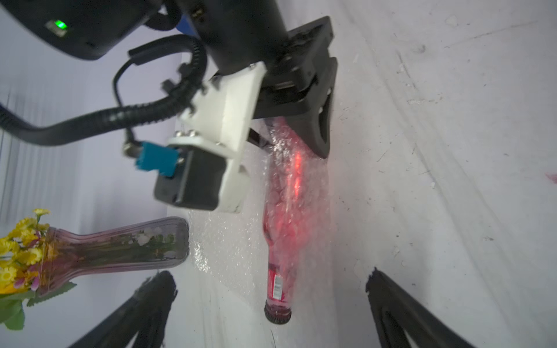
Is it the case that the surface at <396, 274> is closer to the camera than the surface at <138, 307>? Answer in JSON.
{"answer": false}

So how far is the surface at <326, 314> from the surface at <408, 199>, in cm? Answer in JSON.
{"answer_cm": 13.8}

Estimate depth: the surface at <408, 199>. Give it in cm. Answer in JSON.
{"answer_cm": 16.3}

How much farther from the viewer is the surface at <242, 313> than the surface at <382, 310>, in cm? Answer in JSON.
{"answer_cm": 22.0}

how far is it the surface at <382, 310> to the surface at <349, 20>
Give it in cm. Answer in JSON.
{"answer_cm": 25.5}

